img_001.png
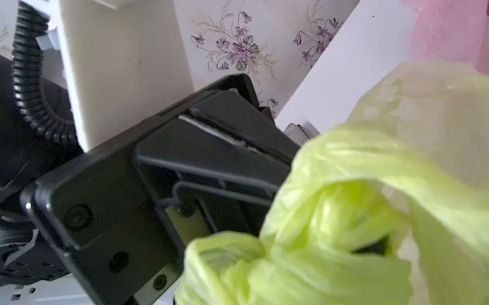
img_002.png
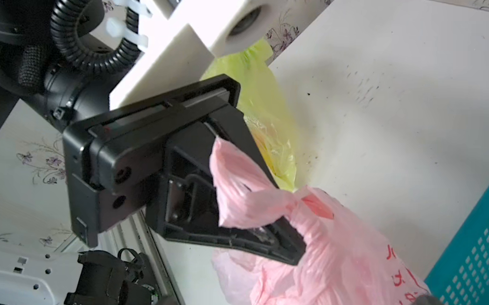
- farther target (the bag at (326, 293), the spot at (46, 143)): the spot at (46, 143)
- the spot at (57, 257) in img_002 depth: 17.6 inches
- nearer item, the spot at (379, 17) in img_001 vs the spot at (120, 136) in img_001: the spot at (120, 136) in img_001
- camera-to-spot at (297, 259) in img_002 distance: 5.7 inches
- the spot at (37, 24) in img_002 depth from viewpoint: 6.7 inches
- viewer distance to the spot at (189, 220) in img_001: 4.7 inches
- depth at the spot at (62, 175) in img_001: 3.9 inches
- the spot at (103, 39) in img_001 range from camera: 4.2 inches
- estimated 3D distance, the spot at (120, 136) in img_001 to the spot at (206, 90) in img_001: 1.4 inches
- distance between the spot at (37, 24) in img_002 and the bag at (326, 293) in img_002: 7.4 inches
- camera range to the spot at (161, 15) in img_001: 4.6 inches
